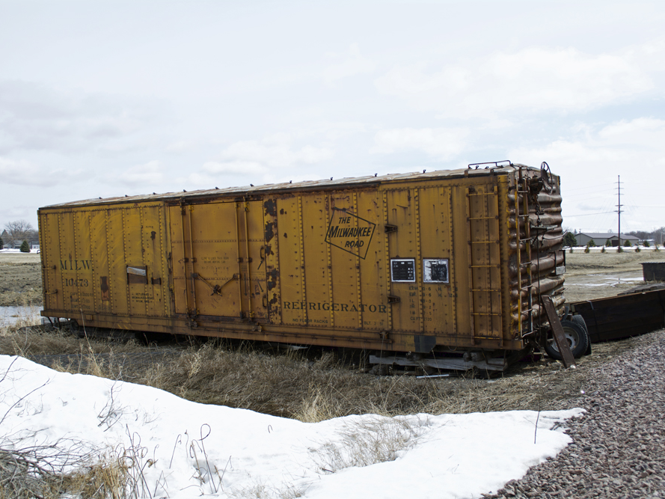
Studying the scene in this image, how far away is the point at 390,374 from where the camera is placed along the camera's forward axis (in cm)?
891

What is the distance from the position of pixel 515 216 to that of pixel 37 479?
22.7 feet

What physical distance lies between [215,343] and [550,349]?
271 inches

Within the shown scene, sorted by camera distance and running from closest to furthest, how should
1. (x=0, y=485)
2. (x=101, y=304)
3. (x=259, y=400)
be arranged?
(x=0, y=485) → (x=259, y=400) → (x=101, y=304)

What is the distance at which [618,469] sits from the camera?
4.11 metres

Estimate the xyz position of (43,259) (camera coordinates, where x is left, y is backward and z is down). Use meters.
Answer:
(7.78, -13.42, 0.28)

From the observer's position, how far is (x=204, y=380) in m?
8.42

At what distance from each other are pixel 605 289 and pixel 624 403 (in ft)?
52.3

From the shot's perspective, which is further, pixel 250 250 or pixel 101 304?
pixel 101 304

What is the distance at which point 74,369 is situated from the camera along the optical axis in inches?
339

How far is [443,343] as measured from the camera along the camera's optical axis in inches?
325

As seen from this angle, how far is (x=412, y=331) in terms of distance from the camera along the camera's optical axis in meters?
8.56

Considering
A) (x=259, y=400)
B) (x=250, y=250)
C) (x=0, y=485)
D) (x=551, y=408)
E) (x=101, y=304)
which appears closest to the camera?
(x=0, y=485)

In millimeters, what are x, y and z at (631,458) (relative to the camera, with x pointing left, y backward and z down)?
(-2529, -4256, 1764)

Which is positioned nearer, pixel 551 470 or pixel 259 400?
pixel 551 470

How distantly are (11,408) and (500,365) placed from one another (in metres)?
6.68

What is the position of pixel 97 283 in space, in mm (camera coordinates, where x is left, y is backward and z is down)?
(5835, -12414, 854)

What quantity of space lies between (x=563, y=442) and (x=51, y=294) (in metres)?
13.0

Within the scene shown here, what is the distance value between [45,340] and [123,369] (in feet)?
12.0

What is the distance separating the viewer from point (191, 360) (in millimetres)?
9186

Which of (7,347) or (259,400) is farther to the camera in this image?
(7,347)

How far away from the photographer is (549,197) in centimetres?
925

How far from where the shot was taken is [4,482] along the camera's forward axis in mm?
3936
